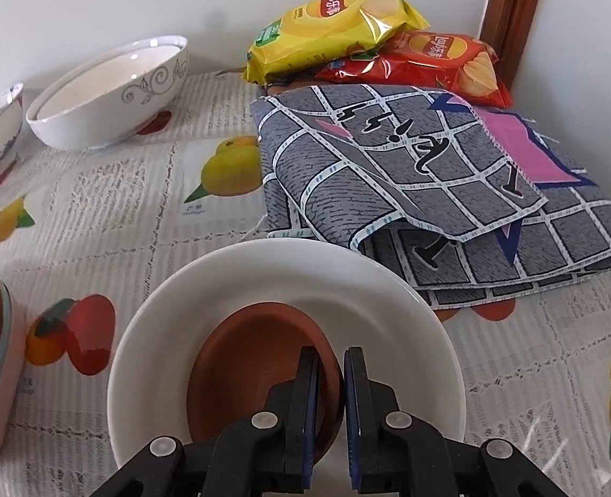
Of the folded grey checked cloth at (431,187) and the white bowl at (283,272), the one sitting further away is the folded grey checked cloth.
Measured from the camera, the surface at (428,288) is 15.7 cm away.
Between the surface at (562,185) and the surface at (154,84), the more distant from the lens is the surface at (154,84).
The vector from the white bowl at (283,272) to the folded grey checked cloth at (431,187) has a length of 11.3 cm.
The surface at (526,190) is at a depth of 19.2 cm.
